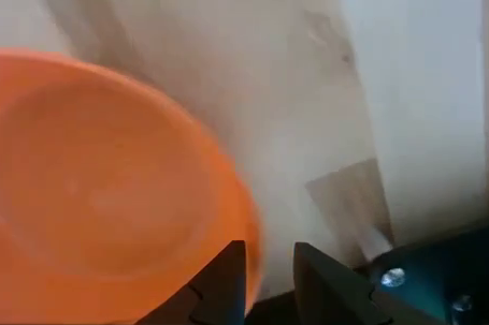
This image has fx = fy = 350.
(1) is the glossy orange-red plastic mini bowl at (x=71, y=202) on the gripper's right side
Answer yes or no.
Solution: no
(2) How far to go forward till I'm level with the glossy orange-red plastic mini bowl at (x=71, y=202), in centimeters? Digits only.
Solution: 3.8
